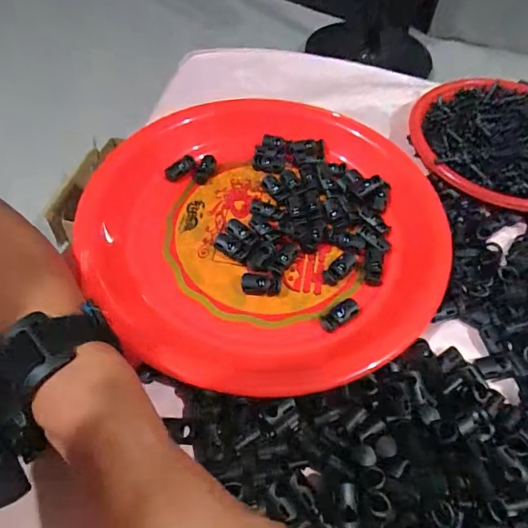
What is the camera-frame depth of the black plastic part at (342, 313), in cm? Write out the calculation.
Opposite edges: (322, 326), (357, 303)
True size across the line of sight: about 2.8 cm
Size in the image = sqrt((357 - 322)^2 + (326 - 303)^2) = 42 px
Focal length: about 420 px
Distance from the camera = focal length * true size / size in the image = 420 * 2.8 / 42 = 28.0 cm
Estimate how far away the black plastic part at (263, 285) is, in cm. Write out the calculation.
Opposite edges: (240, 283), (281, 285)
True size across the line of sight: about 2.8 cm
Size in the image = sqrt((281 - 240)^2 + (285 - 283)^2) = 41 px
Distance from the camera = focal length * true size / size in the image = 420 * 2.8 / 41 = 28.7 cm
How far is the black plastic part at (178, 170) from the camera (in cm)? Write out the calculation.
Opposite edges: (166, 178), (194, 159)
True size across the line of sight: about 2.9 cm
Size in the image = sqrt((194 - 166)^2 + (178 - 159)^2) = 34 px
Distance from the camera = focal length * true size / size in the image = 420 * 2.9 / 34 = 35.8 cm
